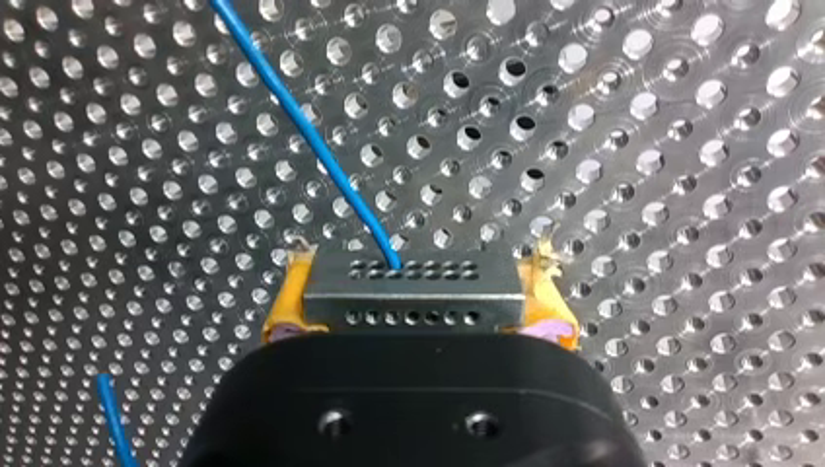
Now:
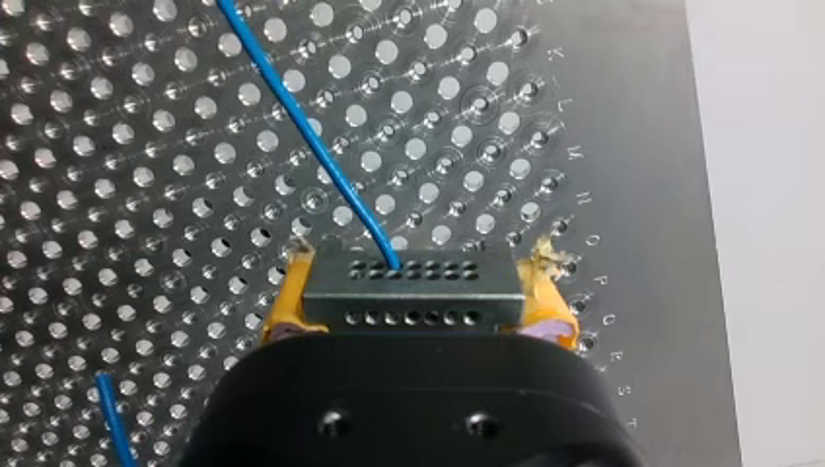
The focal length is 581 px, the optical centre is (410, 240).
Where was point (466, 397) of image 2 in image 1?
on the gripper
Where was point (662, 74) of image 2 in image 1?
out of view
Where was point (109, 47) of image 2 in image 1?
out of view
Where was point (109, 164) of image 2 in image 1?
out of view
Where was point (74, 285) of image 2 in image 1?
[637, 41]
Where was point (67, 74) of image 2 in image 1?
out of view
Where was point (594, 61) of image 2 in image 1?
out of view
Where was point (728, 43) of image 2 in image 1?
out of view
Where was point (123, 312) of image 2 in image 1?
[698, 91]
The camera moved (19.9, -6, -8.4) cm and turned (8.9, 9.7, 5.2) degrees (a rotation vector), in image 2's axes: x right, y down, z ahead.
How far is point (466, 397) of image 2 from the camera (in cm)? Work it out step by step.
In image 1: it moves with the camera, so can't triangulate
Depth by eye ≈ 7.7 cm
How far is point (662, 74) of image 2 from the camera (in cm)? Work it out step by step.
In image 1: out of view, so can't triangulate
Depth by eye ≈ 22.9 cm
